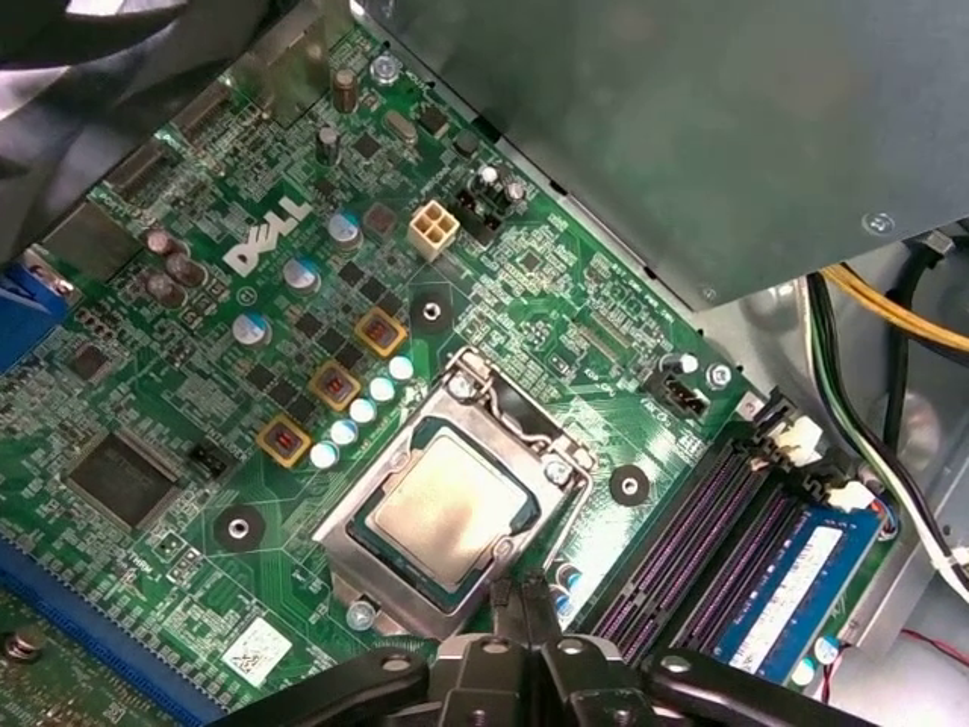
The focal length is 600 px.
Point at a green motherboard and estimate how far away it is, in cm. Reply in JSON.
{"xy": [149, 374], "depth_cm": 15.4}
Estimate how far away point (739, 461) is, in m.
0.18
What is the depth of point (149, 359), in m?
0.15
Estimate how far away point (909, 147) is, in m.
0.10
